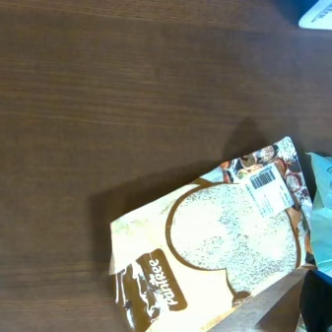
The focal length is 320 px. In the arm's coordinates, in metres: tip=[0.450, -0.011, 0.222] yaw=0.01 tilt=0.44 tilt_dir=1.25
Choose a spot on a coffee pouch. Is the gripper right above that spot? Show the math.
Coffee pouch: at (212, 244)
Where the gripper would land: (108, 201)
Offset right in the picture ≈ 0.104 m
Offset up in the picture ≈ -0.043 m
Picture right, in the arm's axes = (cos(yaw), sin(yaw)) = (cos(0.01), sin(0.01)) = (1.000, 0.010)
Picture up, in the arm's axes = (-sin(yaw), cos(yaw)) = (-0.010, 1.000)
Move = offset right × picture right + offset up × picture up = 0.104 × (1.000, 0.010) + (-0.043) × (-0.010, 1.000) = (0.104, -0.042) m
New position = tip + move = (0.450, -0.011) + (0.104, -0.042) = (0.554, -0.053) m
Distance to move = √(0.104² + (-0.042)²) = 0.112 m
Lined up (within 0.02 m)? 0.112 ≥ 0.02, so no
